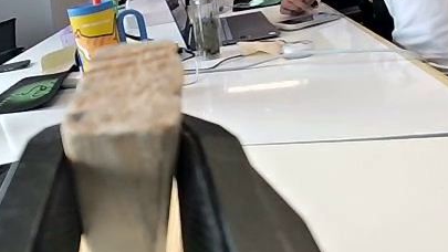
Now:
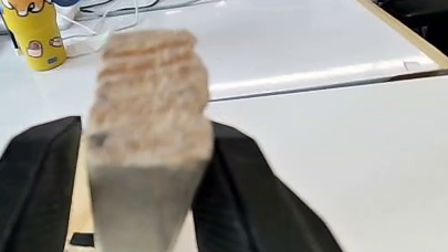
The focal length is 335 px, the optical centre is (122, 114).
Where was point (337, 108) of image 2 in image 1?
[391, 159]
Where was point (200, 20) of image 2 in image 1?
[257, 81]
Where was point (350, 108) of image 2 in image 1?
[404, 159]
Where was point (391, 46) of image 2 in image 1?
out of view
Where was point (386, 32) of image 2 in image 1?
out of view
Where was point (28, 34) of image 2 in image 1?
hidden
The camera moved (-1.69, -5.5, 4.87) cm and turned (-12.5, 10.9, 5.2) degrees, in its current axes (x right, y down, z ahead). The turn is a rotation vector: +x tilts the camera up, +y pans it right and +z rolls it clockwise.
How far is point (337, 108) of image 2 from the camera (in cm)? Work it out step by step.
Same point in image 1: (391, 159)
Lens distortion: small
With the camera's turn undone = (391, 159) rotated by (12.5, -10.9, -5.2) degrees = (299, 65)
Shift in y = 65 - 108 = -43 px
Pixels from centre = 65 - 114 = -49 px
Depth = (focal length * move down - pixels from centre * move ahead) / shift = (335 * (-5.5) - (-49) * 4.87) / (-43) = (-1842.5 - (-238.63)) / (-43) = -1603.87 / (-43) = 37.3 cm
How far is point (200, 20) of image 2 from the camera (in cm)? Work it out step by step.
Same point in image 1: (257, 81)
Lens distortion: small
With the camera's turn undone = (257, 81) rotated by (12.5, -10.9, -5.2) degrees = (185, -1)
Shift in y = -1 - 20 = -21 px
Pixels from centre = -1 - 114 = -115 px
Depth = (focal length * move down - pixels from centre * move ahead) / shift = (335 * (-5.5) - (-115) * 4.87) / (-21) = (-1842.5 - (-560.05)) / (-21) = -1282.45 / (-21) = 61.1 cm
